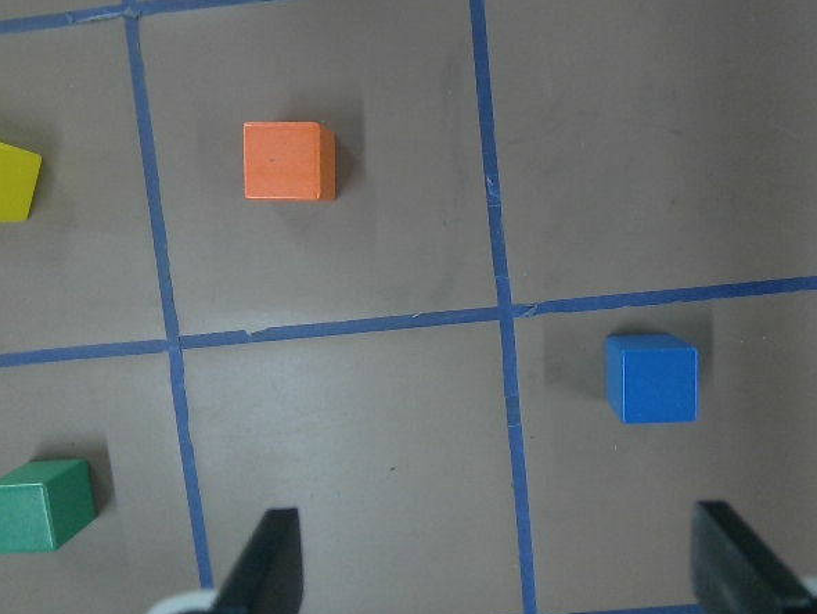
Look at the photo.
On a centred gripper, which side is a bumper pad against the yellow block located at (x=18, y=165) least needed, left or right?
right

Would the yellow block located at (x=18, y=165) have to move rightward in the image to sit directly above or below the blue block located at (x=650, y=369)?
yes

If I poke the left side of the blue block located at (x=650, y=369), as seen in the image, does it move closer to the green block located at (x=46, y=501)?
no

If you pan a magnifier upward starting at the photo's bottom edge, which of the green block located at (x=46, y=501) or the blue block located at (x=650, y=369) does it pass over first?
the green block

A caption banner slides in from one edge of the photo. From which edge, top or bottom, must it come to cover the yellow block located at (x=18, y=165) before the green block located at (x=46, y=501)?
top

